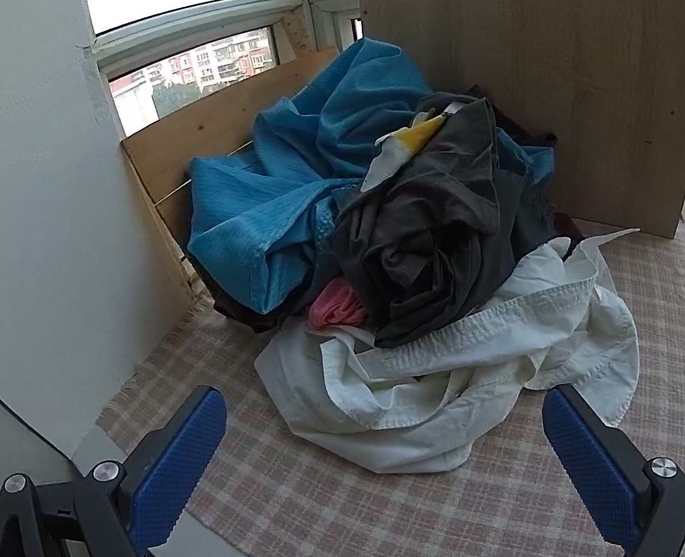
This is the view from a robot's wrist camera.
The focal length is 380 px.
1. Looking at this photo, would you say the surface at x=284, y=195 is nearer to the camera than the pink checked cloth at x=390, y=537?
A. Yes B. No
B. No
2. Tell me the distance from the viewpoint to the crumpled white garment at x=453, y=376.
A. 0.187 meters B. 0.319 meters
B. 0.319 meters
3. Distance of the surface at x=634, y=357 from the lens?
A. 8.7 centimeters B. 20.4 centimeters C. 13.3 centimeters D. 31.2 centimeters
D. 31.2 centimeters
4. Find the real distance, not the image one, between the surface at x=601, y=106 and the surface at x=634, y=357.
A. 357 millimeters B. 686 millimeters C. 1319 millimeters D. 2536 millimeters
A. 357 millimeters
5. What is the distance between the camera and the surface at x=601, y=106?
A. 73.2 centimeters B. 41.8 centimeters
B. 41.8 centimeters
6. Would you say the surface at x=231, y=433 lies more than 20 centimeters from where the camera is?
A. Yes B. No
A. Yes
